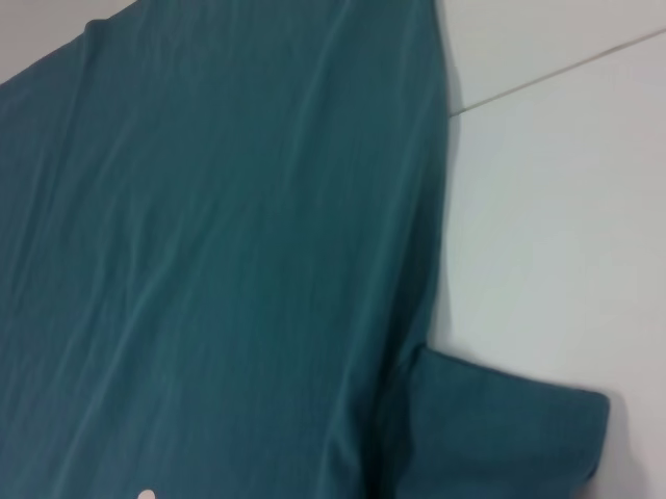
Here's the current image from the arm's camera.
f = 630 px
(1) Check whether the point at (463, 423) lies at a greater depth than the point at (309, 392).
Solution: No.
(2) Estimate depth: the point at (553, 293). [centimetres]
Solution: 26.2 cm.
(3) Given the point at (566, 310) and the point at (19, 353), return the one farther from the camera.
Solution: The point at (19, 353).
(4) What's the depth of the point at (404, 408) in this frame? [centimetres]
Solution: 26.6 cm.
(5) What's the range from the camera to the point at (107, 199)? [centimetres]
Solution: 46.5 cm.
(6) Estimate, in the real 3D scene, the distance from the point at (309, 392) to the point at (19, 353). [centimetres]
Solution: 24.0 cm.
